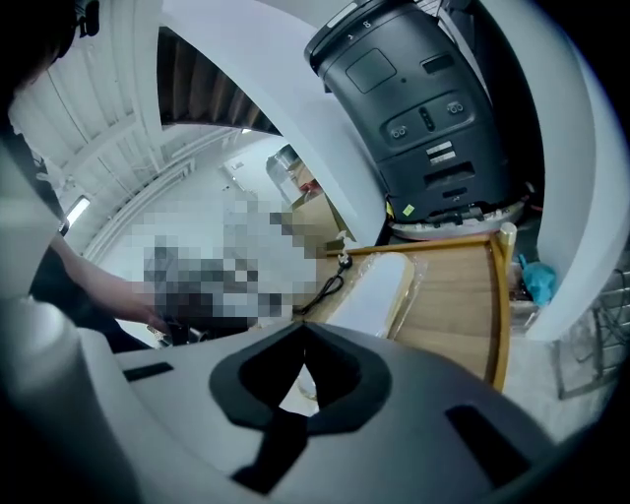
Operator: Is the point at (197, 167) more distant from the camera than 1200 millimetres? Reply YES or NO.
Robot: YES
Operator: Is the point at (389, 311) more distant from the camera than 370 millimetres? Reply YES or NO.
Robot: NO
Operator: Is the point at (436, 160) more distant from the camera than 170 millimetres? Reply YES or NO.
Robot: YES
